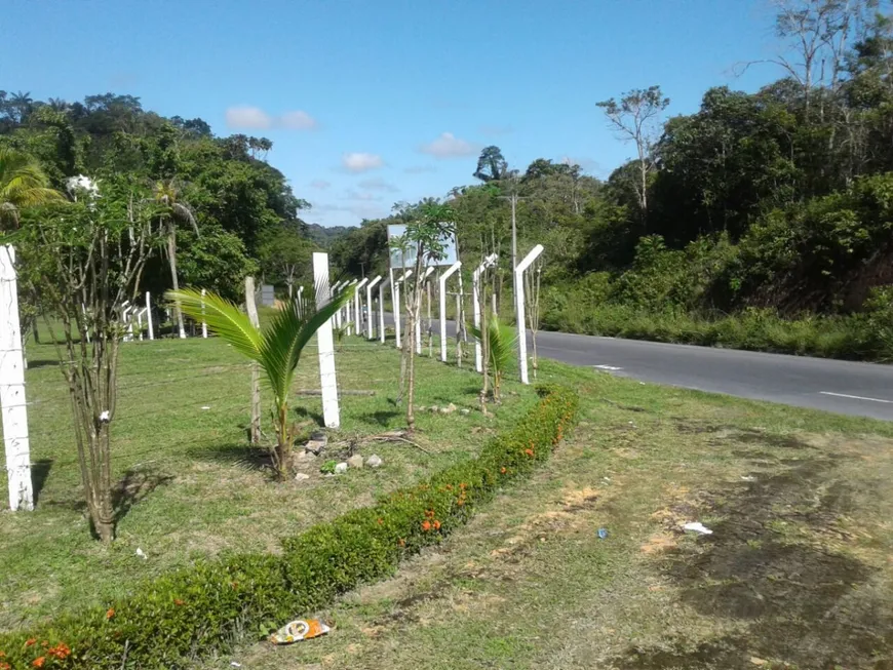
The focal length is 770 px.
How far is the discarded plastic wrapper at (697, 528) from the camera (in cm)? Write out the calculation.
Opposite edges: (682, 526), (713, 532)
Physical size ~ 21.8 cm
Size in the image = sqrt((713 - 682)**2 + (532 - 526)**2) = 32 px
Depth = focal length * physical size / size in the image = 770 * 21.8 / 32 = 524.6 cm
